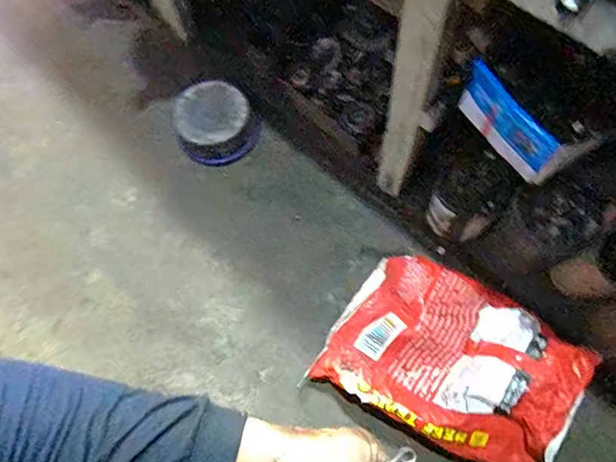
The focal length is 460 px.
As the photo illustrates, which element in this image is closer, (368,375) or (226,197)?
(368,375)

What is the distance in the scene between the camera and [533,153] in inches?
27.30

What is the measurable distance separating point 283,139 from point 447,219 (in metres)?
0.515

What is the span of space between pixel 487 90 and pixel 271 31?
0.686m

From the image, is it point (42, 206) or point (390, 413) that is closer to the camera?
point (390, 413)

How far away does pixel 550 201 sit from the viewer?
0.849 metres

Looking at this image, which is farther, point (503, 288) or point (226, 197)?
point (226, 197)

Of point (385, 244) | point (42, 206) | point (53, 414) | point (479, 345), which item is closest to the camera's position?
point (53, 414)

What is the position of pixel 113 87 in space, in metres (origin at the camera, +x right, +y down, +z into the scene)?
(-0.594, -0.439, 1.469)

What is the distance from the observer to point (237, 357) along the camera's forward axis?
1129 millimetres

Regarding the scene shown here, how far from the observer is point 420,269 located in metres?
1.027

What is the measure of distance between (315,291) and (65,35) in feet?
3.998

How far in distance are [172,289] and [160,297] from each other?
0.114 ft

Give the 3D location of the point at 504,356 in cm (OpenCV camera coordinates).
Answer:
(41.0, 26.3, 92.5)

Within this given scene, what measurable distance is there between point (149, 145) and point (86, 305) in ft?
1.519

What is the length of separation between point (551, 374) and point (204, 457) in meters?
0.777

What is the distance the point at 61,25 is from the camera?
1619 mm

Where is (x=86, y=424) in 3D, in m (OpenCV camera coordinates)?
(-0.152, 0.134, 0.323)

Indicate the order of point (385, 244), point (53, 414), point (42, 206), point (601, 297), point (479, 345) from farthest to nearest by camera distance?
point (42, 206), point (385, 244), point (479, 345), point (601, 297), point (53, 414)

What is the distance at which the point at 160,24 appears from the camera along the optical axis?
139.0 cm

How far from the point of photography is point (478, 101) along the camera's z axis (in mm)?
712

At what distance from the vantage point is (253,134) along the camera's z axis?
50.45 inches

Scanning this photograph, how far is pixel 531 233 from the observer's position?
2.970 feet
